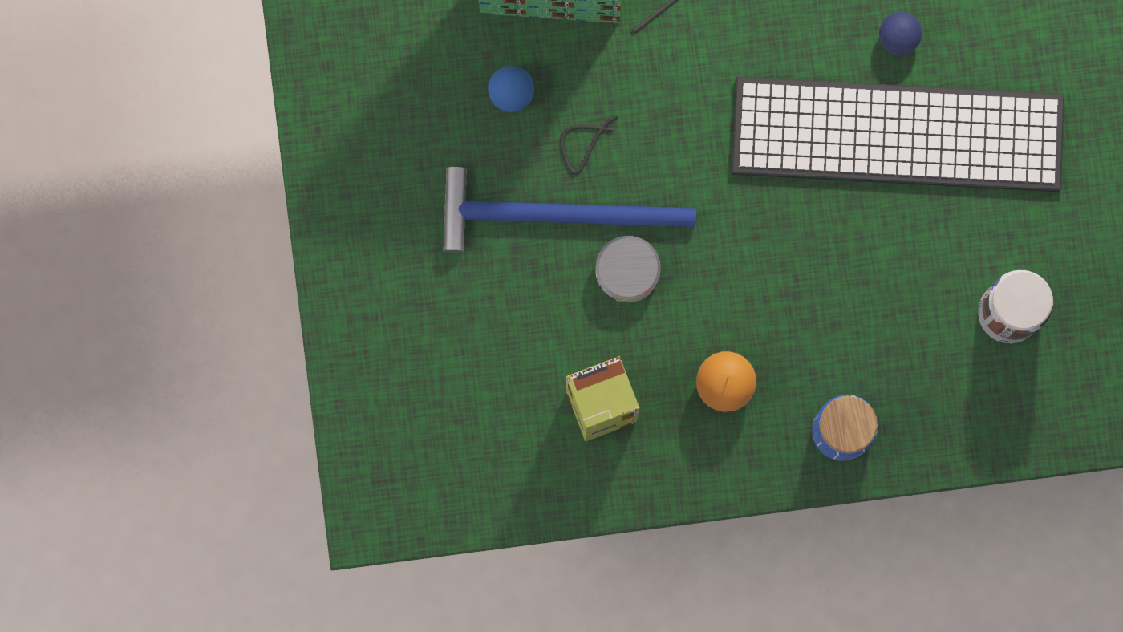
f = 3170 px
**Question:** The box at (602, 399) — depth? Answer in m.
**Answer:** 3.95 metres.

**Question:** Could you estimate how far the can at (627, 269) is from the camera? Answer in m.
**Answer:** 4.14 metres.

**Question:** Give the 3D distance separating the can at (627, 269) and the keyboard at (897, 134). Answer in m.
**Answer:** 0.40 metres.

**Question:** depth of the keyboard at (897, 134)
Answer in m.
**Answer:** 4.18 metres.

